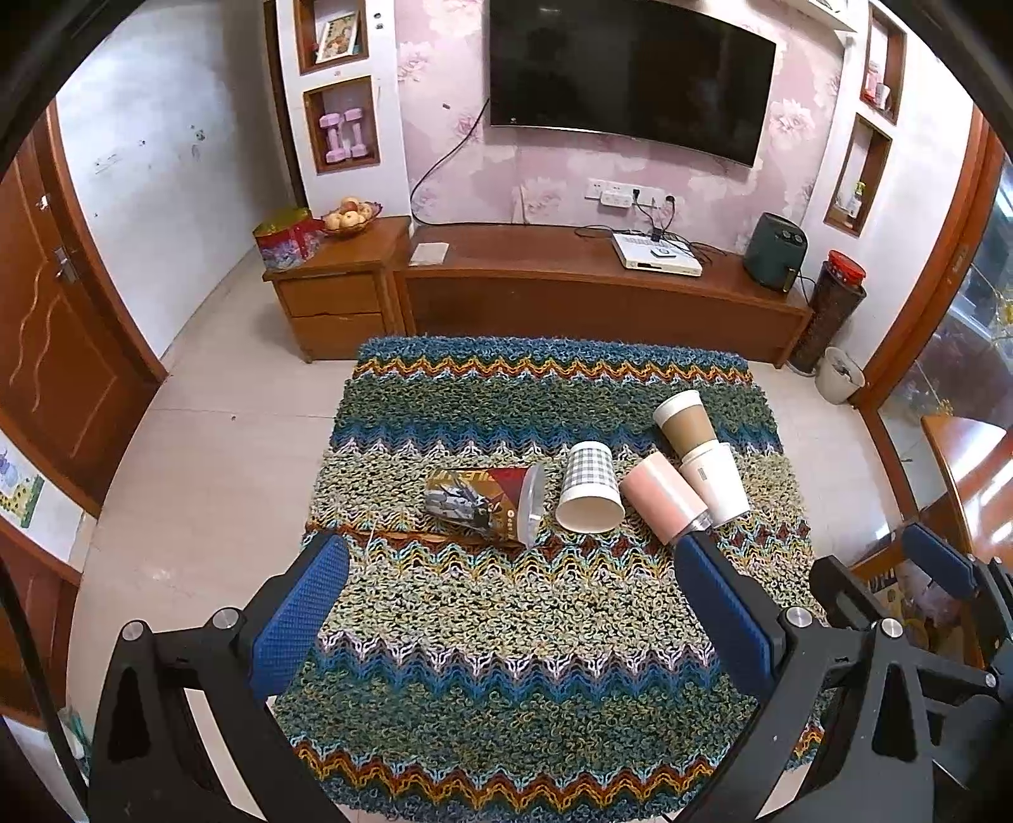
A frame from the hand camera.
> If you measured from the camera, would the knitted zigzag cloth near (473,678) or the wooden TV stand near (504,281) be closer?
Should be the knitted zigzag cloth.
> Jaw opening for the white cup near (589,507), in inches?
Around 2.3 in, I'd say.
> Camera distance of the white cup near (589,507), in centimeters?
I'd estimate 37.4 cm.
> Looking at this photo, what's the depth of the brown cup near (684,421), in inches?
That's 17.2 in.
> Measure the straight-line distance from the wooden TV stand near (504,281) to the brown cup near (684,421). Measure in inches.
Just about 39.8 in.
